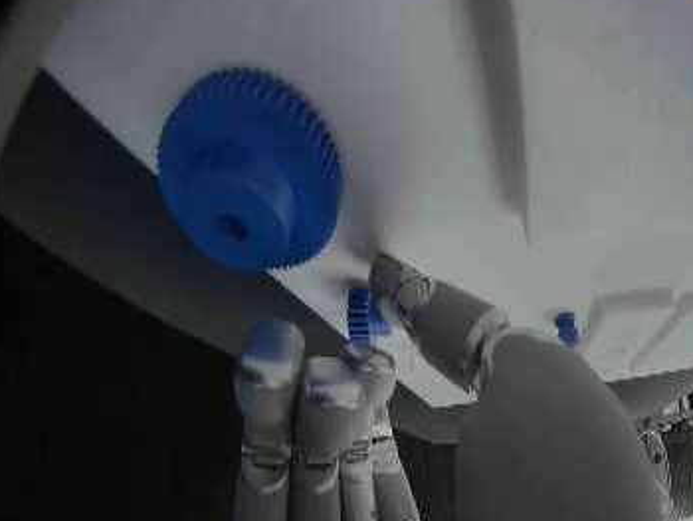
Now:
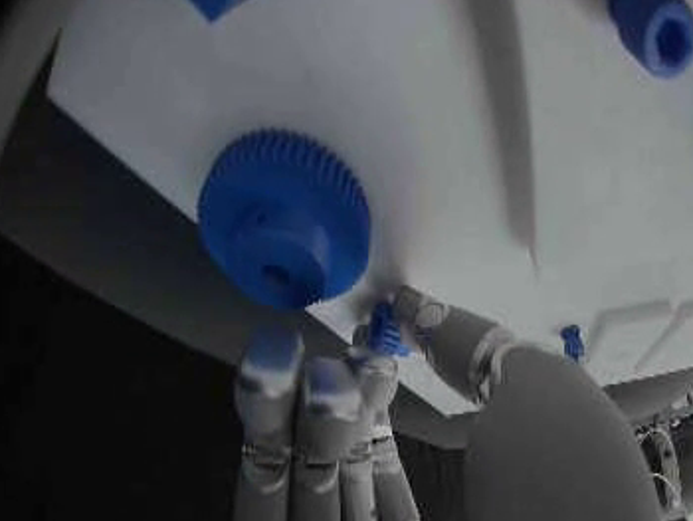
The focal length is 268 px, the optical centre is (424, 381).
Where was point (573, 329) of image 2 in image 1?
[568, 317]
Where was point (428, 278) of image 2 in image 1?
[408, 245]
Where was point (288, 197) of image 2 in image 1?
[248, 140]
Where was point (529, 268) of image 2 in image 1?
[521, 240]
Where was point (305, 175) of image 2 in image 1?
[266, 114]
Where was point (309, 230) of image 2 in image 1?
[270, 179]
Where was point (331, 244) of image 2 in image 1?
[297, 197]
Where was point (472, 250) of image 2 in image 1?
[457, 214]
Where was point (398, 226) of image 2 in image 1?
[374, 183]
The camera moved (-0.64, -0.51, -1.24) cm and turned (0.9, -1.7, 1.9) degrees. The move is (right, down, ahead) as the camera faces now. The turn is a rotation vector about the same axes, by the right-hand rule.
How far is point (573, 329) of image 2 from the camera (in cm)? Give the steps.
In image 1: (568, 317)
Lens distortion: too large to triangulate
Estimated depth ≈ 15.6 cm
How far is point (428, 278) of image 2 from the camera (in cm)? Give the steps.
In image 1: (408, 245)
Lens distortion: too large to triangulate
Estimated depth ≈ 11.8 cm
